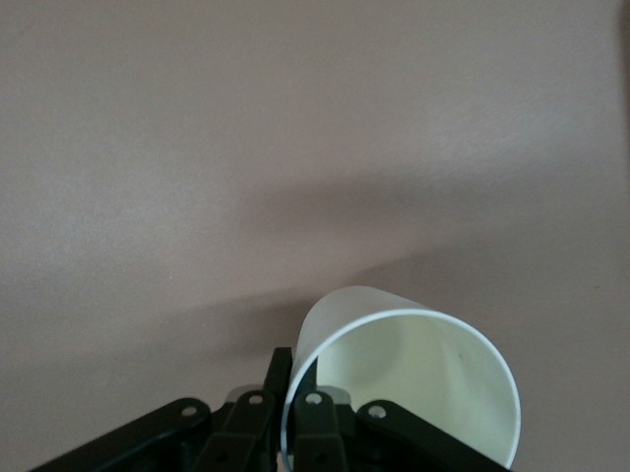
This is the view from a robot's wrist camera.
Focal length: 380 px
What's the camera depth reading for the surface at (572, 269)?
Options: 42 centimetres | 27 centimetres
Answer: 27 centimetres
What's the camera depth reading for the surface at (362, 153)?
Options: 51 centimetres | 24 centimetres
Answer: 24 centimetres
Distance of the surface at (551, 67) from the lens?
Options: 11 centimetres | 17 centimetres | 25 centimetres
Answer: 25 centimetres
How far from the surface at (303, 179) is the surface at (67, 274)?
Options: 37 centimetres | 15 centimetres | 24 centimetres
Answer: 15 centimetres
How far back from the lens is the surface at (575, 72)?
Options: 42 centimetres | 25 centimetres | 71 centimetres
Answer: 25 centimetres
